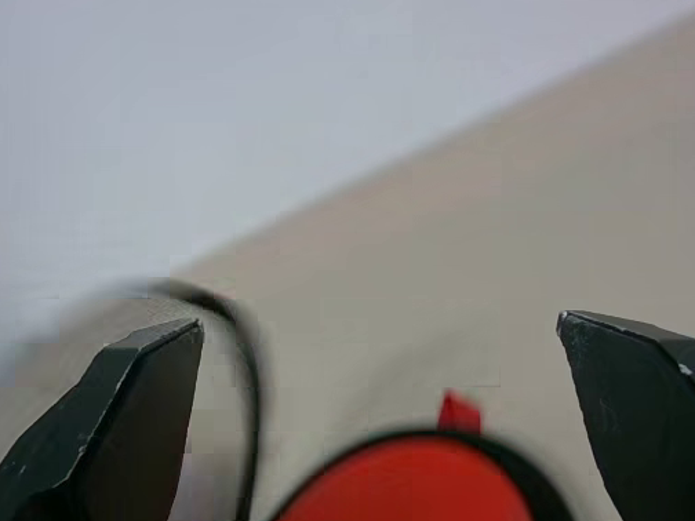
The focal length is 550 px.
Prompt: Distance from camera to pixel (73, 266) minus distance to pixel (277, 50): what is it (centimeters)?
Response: 18.5 cm

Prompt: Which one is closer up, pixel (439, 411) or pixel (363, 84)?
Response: pixel (439, 411)

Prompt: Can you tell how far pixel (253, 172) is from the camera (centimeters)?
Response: 66.1 cm

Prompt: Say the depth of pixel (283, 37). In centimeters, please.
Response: 56.5 cm

